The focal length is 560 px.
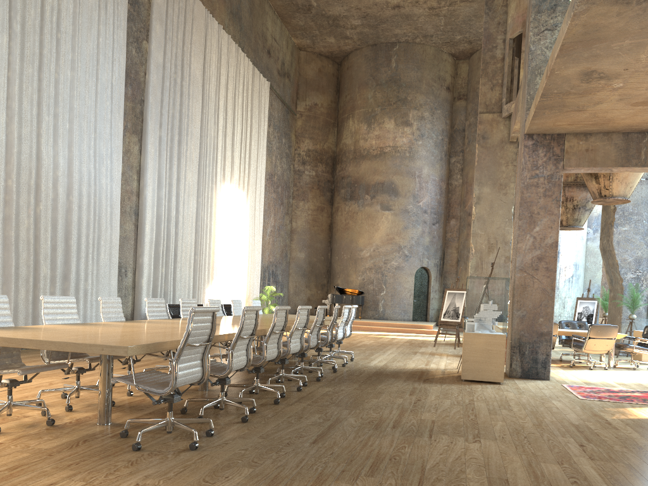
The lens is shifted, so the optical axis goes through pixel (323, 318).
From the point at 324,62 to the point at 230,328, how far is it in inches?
846

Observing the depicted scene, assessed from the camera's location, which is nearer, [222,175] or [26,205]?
[26,205]

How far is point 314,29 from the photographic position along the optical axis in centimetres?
2169

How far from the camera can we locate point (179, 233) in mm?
13959

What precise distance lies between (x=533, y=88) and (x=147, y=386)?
7.75 m

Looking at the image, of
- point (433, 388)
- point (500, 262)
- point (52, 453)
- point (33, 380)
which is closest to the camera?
point (52, 453)

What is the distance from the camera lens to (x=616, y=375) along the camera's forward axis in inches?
390

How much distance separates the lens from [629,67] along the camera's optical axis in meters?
6.18

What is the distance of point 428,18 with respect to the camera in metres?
20.4

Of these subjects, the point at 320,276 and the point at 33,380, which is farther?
the point at 320,276

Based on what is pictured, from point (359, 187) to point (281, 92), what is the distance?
480 centimetres

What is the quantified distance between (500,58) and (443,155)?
7.92 metres

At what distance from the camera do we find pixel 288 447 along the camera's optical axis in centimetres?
416

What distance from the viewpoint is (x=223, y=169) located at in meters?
16.5

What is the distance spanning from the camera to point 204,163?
49.7ft

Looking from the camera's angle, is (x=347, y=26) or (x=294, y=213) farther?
(x=294, y=213)

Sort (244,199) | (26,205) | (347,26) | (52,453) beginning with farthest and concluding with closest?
(347,26) > (244,199) > (26,205) > (52,453)

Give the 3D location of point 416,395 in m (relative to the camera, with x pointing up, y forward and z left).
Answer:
(-0.94, 6.77, -1.13)

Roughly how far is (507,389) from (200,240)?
10113 mm

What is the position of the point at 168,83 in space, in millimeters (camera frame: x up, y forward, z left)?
(5513, 13083, 3670)

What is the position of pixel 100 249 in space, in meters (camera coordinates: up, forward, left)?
(1.37, 11.03, 4.44)

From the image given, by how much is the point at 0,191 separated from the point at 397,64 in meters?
18.0

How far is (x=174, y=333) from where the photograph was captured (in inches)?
189
